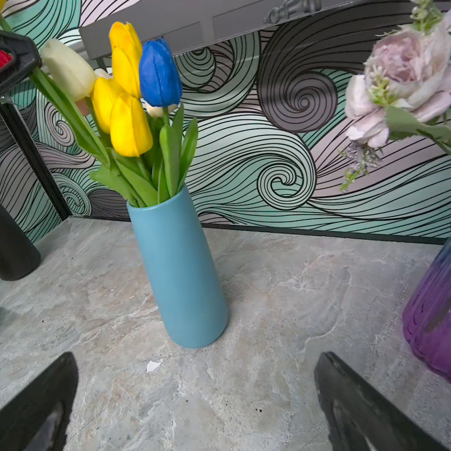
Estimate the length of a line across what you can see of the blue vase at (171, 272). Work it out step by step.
Physical size ~ 8.4 cm
Edge pixels: (149, 280), (212, 259)
Size in the image = sqrt((212 - 149)**2 + (280 - 259)**2) = 66 px
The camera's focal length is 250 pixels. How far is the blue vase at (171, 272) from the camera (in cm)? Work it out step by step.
Distance = focal length * physical size / size in the image = 250 * 8.4 / 66 = 31.8 cm
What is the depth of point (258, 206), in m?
0.570
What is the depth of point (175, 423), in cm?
30.3
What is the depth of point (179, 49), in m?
0.311
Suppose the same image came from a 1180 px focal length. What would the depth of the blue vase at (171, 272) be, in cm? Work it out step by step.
Distance = focal length * physical size / size in the image = 1180 * 8.4 / 66 = 150.2 cm
